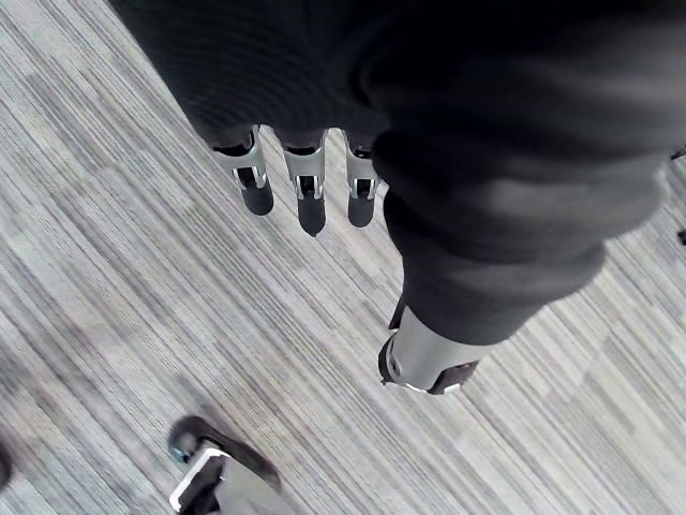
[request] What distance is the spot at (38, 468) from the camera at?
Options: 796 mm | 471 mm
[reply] 471 mm
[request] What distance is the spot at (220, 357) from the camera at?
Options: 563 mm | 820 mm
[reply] 563 mm
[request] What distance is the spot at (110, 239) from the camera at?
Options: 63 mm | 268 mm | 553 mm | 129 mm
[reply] 553 mm
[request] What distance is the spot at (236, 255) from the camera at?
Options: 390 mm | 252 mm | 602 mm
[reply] 602 mm
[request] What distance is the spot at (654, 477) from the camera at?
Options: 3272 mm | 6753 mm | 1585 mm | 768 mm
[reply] 768 mm
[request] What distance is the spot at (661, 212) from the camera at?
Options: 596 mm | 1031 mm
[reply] 1031 mm
